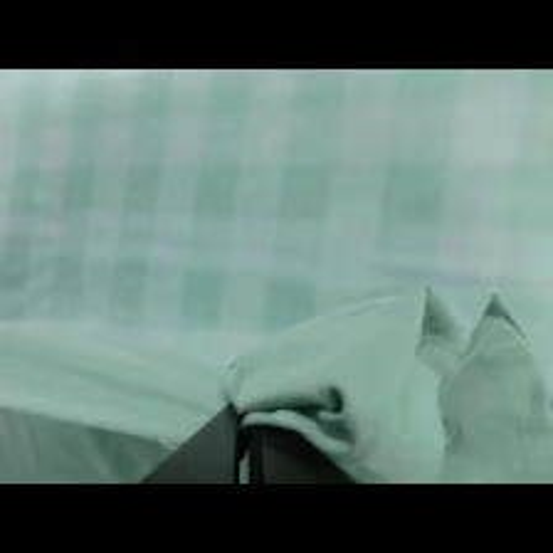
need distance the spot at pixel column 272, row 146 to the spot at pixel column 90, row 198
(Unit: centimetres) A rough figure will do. About 18 centimetres.
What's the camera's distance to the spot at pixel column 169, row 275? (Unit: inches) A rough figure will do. About 18 inches.
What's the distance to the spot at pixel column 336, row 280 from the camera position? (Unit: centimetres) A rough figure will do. About 39 centimetres.
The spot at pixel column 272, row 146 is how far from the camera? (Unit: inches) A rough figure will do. About 17 inches.
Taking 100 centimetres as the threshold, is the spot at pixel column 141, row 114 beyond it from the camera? No.
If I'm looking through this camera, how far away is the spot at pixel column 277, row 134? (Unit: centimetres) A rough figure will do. About 43 centimetres.
